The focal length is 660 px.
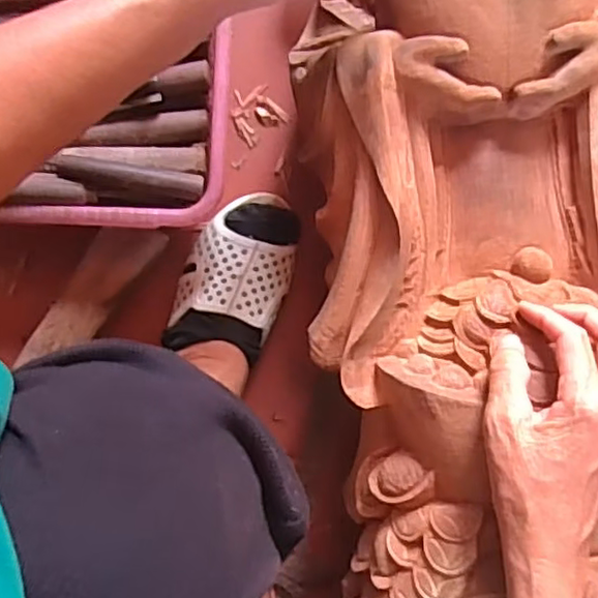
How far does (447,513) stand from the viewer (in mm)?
424

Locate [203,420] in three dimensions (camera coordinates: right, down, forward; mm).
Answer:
(-28, 35, 191)

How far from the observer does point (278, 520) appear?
22.8 centimetres

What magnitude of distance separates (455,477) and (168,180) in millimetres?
298

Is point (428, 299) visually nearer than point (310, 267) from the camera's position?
Yes

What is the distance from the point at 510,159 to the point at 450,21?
0.100 m

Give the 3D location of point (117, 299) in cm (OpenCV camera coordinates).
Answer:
(-15.6, 0.0, 56.4)

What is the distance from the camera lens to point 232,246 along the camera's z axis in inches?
21.88

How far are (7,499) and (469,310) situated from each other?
1.120 ft

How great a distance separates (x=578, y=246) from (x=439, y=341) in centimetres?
11.7

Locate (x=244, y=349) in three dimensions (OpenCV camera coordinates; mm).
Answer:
(-44, 40, 536)

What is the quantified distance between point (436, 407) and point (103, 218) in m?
0.286

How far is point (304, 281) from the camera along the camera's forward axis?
0.594 meters

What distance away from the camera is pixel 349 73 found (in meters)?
0.439

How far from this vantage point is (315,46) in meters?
0.496

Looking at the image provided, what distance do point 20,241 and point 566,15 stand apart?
0.471 meters

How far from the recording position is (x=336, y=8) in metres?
0.494

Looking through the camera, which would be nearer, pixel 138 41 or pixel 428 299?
pixel 138 41

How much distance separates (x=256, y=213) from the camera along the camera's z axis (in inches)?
21.97

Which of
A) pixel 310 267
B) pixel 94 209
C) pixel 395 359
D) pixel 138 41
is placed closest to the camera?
pixel 138 41

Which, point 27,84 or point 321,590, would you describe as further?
point 321,590

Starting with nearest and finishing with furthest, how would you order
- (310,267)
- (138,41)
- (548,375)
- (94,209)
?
(138,41)
(548,375)
(94,209)
(310,267)

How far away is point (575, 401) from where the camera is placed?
1.168 ft
